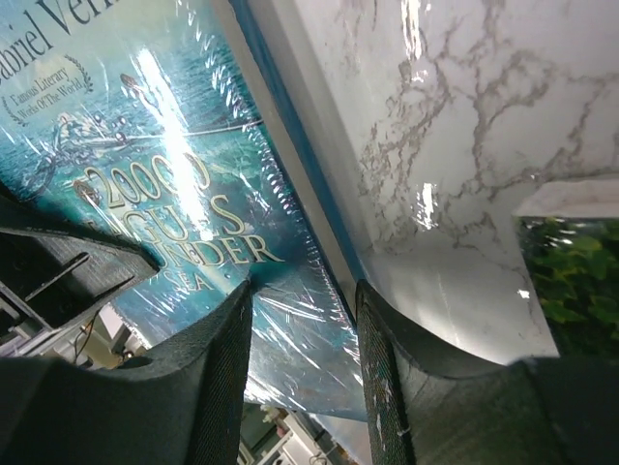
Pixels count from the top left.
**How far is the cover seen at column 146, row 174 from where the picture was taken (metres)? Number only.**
0.140

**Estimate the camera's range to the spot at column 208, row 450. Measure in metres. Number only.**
0.080

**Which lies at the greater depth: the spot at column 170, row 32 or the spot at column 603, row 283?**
spot at column 170, row 32

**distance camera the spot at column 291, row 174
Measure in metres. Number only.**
0.117

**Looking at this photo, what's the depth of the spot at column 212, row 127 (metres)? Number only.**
0.113

